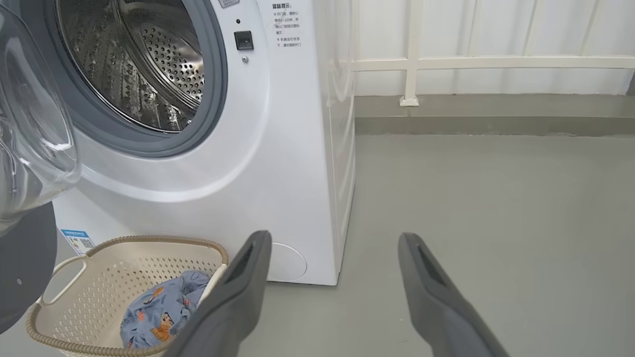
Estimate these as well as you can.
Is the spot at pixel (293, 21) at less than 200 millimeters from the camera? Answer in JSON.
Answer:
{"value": false}
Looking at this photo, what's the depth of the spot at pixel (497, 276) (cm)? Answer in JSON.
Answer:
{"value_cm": 61.2}
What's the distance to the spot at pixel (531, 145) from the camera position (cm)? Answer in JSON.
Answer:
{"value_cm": 104.1}
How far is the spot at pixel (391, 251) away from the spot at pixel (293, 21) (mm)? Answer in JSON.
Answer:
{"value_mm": 506}
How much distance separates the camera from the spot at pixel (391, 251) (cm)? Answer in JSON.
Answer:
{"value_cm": 69.6}
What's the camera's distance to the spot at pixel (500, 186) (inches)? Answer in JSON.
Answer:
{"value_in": 34.0}
